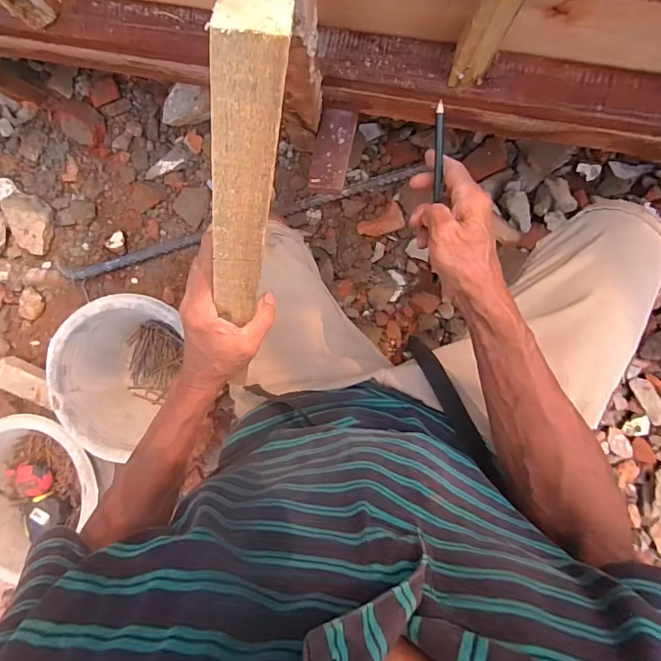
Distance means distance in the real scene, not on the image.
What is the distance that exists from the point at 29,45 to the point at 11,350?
1.929 feet

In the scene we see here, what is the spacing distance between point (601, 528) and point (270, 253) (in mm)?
504

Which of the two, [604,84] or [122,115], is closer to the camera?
[604,84]

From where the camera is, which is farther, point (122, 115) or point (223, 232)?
point (122, 115)

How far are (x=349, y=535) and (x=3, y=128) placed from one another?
1.019m

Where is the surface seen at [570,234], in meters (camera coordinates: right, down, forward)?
(0.281, -0.119, 0.551)

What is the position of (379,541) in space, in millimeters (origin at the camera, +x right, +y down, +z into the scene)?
(24, 111, 252)

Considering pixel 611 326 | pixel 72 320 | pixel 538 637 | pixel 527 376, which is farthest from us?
pixel 72 320

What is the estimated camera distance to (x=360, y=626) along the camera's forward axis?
187mm

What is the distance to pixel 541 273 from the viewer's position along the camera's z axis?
1.811ft

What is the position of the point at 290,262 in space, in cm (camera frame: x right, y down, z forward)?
(-6.9, -11.2, 68.5)

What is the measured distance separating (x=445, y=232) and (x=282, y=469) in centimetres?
23.6

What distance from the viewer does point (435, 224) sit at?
382 millimetres

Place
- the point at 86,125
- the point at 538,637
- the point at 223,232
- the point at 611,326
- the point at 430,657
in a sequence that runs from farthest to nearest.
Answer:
the point at 86,125, the point at 611,326, the point at 223,232, the point at 538,637, the point at 430,657

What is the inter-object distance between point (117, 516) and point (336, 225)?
0.602 meters

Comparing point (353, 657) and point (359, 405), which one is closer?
point (353, 657)

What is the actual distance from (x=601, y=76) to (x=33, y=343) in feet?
3.387

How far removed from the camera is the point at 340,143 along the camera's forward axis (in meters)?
0.629

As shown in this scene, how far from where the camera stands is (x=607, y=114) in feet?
1.726

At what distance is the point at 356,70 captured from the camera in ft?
1.715

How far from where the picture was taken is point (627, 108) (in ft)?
1.706

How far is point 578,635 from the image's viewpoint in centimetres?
23.5

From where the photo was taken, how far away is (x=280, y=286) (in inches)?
26.34
